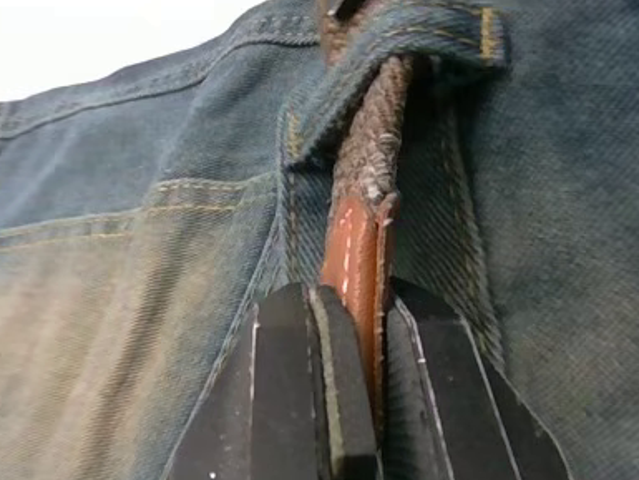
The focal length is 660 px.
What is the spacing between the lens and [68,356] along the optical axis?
0.20 m

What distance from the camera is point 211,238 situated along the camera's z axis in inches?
6.88

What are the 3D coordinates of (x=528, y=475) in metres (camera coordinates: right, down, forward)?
(0.019, 0.022, 0.060)

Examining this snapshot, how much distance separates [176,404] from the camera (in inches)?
6.02

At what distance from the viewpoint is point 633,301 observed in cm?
9.7

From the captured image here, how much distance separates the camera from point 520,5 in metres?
0.13

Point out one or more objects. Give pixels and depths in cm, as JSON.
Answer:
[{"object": "braided belt", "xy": [374, 156], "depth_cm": 9.4}]

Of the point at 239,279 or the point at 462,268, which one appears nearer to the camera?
the point at 462,268

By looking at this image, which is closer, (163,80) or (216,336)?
(216,336)

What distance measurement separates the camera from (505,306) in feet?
0.35

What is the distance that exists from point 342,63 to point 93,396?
113 millimetres

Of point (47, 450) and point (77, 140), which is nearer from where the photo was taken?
point (47, 450)

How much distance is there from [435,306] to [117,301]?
135 mm

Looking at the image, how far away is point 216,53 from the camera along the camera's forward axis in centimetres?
24.0

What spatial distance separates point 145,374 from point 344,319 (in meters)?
0.10

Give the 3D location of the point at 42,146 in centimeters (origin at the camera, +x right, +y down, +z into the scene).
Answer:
(-12.9, -4.3, 30.7)

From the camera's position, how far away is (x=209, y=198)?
0.18m
